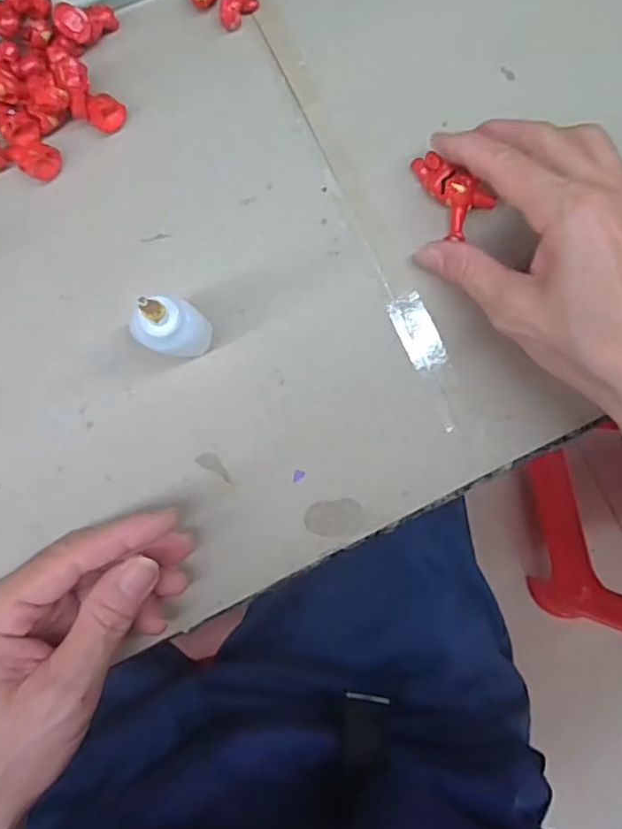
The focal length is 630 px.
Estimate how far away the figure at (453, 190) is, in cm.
30.1
